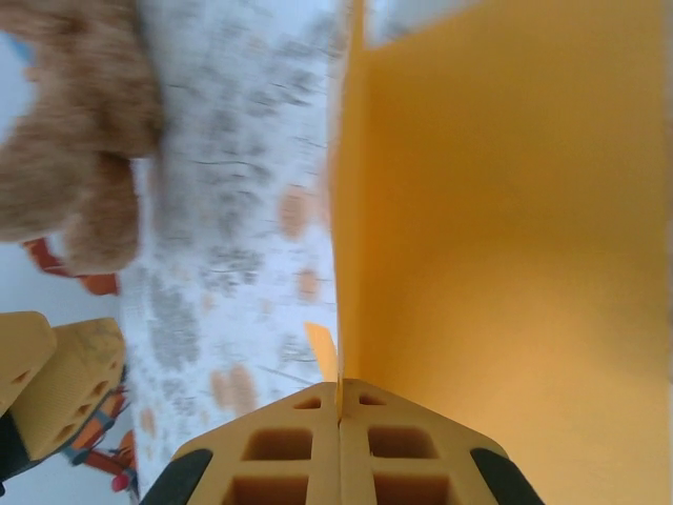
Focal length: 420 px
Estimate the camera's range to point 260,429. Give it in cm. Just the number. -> 7.1
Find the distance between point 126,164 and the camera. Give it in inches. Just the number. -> 14.0
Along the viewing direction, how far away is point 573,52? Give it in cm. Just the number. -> 10.6
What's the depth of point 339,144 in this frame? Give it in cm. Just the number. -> 17.9
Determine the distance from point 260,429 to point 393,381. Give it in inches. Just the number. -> 4.0
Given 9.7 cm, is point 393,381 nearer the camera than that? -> Nope.
